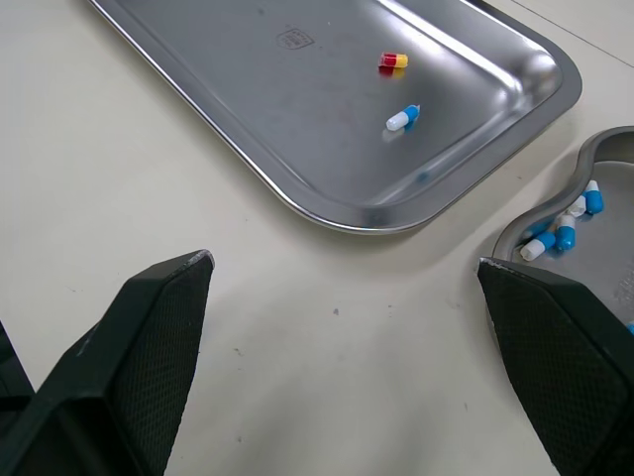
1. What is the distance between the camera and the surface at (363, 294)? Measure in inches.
Approximately 6.5 in.
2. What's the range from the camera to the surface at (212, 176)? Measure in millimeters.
Approximately 190 mm.
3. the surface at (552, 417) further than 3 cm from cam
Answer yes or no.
yes
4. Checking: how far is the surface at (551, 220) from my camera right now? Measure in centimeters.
I'd estimate 16.7 cm.
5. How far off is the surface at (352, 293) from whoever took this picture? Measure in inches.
It's roughly 6.5 in from the lens.
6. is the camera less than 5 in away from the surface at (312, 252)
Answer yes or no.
no
